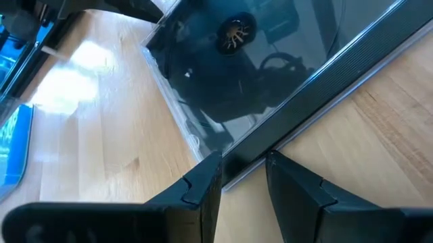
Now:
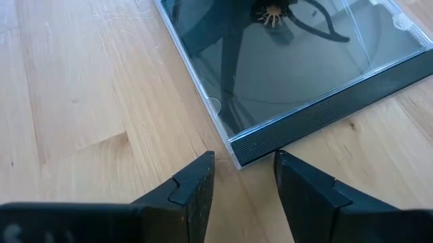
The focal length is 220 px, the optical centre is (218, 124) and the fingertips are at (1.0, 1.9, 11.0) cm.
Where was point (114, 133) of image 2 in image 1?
[132, 158]
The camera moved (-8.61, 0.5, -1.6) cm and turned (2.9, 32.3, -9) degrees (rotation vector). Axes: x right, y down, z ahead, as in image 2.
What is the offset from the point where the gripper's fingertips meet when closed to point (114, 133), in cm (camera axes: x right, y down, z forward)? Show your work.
In image 1: (132, 158)
Lens distortion: small
With the camera's turn undone = (132, 158) rotated by (-2.9, -32.3, 9) degrees = (-93, 157)
Parallax in x = -93 - 114 = -207 px
Pixels from centre = -93 - 218 = -311 px
Depth = (focal length × move right - pixels from centre × move ahead) / parallax = (220 × (-8.61) - (-311) × (-1.6)) / (-207) = (-1894.2 - 497.6) / (-207) = -2391.8 / (-207) = 11.6 cm
Right of the camera = (x - centre x) × depth / focal length = (114 - 218) × 11.6 / 220 = -5.5 cm
Down from the camera = (y - centre y) × depth / focal length = (133 - 124) × 11.6 / 220 = 0.5 cm
Offset = (right, down, depth) - fingertips = (-5.5, 0.5, 11.6) - (1.0, 1.9, 11.0) = (-6.5, -1.4, 0.6) cm
Would closing now pinch that exact spot? no
